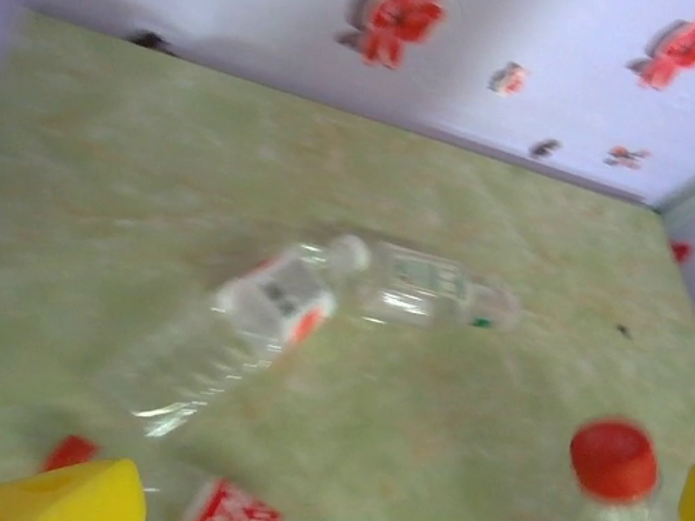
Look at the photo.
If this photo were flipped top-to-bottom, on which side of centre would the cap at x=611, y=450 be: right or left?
right
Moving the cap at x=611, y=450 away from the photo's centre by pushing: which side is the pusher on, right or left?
left
